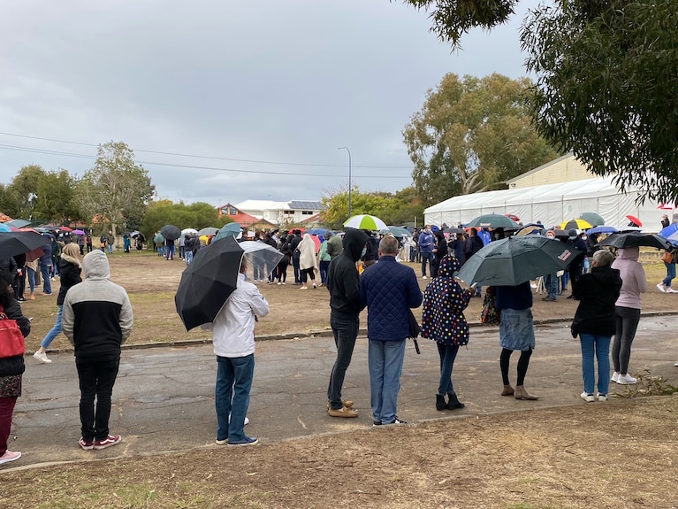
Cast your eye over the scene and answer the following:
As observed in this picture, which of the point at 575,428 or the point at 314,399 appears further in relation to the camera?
the point at 314,399

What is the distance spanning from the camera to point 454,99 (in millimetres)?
60227

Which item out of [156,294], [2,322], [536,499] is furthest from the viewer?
[156,294]

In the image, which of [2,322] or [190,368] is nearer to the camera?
[2,322]

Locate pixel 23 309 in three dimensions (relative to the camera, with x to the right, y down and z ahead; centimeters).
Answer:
(-764, 133, 1449)

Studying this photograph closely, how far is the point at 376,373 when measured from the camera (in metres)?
5.99

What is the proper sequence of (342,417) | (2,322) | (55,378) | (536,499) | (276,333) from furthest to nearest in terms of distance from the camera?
1. (276,333)
2. (55,378)
3. (342,417)
4. (2,322)
5. (536,499)

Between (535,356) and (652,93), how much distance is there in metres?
4.96

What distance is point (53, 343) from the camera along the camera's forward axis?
10.2 metres

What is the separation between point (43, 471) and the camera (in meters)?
4.70

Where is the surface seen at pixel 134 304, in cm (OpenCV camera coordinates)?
(-533, 132, 1569)

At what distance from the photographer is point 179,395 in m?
7.20

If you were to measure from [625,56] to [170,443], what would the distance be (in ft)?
18.2

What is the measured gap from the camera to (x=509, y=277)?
6.41m

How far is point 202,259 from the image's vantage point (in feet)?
17.8

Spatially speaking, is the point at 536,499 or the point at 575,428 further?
the point at 575,428

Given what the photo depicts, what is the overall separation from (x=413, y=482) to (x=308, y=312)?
9.66m

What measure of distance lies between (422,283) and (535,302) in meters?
5.72

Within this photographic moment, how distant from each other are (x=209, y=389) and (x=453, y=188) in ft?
189

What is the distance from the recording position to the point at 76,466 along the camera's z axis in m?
4.83

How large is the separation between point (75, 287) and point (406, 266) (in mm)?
3094

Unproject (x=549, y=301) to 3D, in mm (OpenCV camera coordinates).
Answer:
(5410, 1206, 15689)

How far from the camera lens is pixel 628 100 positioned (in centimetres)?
575
